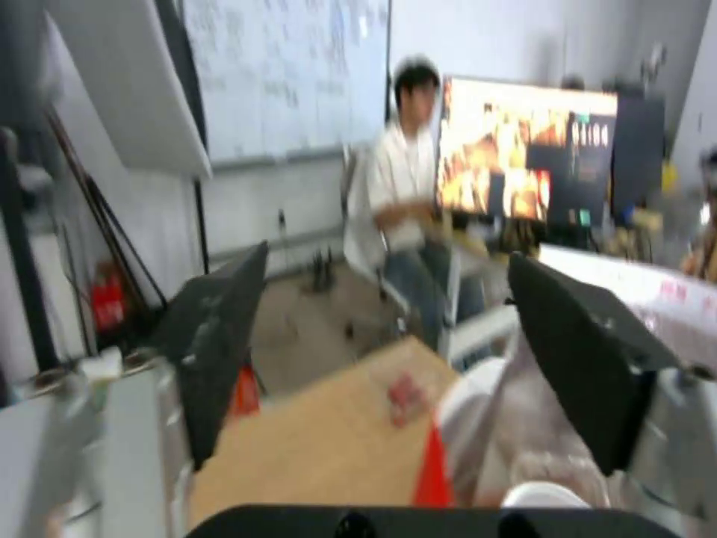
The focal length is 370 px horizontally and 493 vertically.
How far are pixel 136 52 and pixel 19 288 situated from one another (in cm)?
72.6

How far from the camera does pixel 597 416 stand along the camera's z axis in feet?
0.302

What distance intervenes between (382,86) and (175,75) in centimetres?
233.6

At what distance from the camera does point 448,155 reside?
1.460 m

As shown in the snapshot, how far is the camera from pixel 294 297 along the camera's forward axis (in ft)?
9.883

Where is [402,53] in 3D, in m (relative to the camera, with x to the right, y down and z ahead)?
(0.403, -1.441, 3.191)

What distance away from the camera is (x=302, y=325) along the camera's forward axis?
2649mm

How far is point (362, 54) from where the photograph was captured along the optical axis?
10.364 feet

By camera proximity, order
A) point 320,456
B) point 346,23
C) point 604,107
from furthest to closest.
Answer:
point 346,23 → point 604,107 → point 320,456

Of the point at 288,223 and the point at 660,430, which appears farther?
the point at 288,223

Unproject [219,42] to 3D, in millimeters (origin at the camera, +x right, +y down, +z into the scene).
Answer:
(-957, -1190, 2499)

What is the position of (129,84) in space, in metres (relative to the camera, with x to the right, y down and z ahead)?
(-0.881, -0.540, 1.389)

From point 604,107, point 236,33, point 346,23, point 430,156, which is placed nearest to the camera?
point 604,107

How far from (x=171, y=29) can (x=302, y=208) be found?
2029 mm

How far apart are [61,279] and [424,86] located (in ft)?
6.074

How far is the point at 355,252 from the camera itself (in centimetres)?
229.9

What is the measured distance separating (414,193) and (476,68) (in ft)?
7.028

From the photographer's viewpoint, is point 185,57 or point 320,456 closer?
point 320,456

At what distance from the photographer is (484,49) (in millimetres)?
3703

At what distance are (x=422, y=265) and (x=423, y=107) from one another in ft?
2.345

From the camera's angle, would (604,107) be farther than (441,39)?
No

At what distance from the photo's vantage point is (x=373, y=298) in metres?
3.034

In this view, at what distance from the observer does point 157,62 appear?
1.287 m
